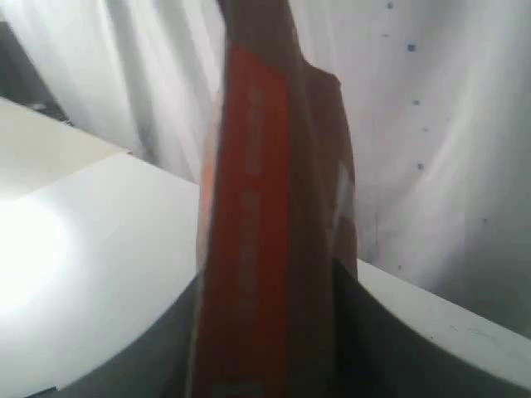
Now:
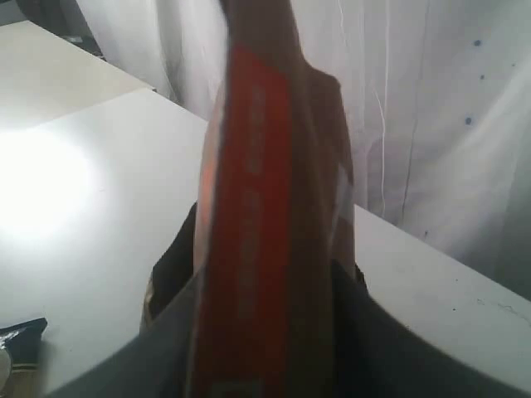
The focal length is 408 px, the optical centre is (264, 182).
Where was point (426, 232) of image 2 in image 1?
[400, 266]
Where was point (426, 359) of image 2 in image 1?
on the gripper
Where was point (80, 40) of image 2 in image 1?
[44, 106]
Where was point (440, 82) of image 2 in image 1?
[392, 136]
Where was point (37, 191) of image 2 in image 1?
[23, 267]
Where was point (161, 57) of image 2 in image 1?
[131, 121]
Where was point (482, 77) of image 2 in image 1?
[425, 130]
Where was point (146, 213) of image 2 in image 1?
[136, 278]
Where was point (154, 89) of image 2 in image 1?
[130, 153]
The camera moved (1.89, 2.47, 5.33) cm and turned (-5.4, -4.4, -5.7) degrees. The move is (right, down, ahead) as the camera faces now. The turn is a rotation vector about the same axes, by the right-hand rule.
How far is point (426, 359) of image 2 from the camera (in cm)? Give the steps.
Match in image 1: it moves with the camera, so can't triangulate
Depth by eye ≈ 7.4 cm
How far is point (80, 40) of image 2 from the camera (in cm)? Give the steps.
Match in image 1: (44, 106)
Lens distortion: small
Corrected for the turn = (44, 106) rotated by (5.4, 4.4, 5.7) degrees = (88, 49)
Parallax in y = 49 − 40 = 9 px, too small to triangulate
Depth by eye ≈ 184.0 cm
